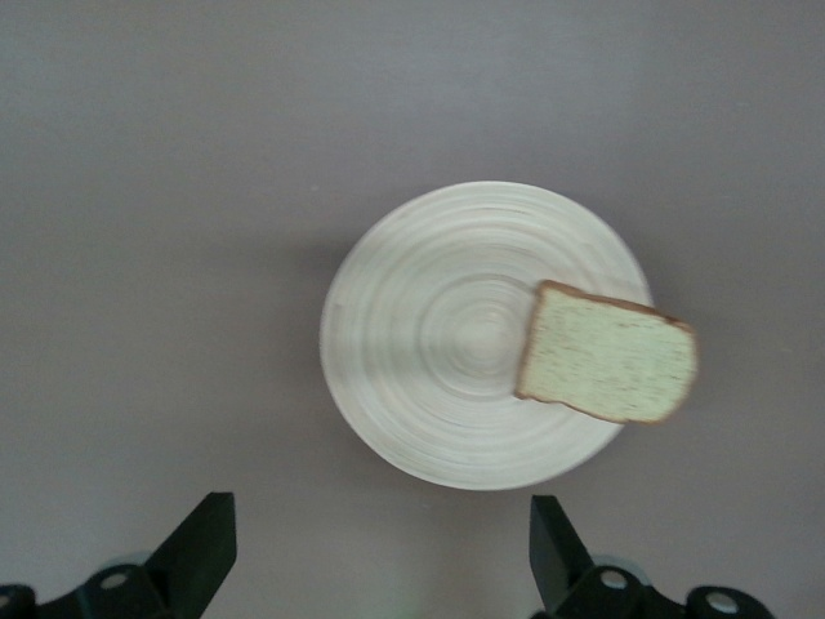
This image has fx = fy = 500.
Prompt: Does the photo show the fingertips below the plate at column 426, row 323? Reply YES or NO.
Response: YES

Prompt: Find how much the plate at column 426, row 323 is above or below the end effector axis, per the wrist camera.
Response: up: 1in

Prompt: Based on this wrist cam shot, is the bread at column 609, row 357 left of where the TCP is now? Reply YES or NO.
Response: NO

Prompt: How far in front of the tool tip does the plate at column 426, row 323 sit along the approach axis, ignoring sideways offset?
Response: 12in

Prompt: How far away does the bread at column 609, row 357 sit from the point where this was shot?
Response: 17in

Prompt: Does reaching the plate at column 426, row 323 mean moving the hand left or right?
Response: right

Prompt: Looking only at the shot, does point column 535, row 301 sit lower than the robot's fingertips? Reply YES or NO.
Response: NO

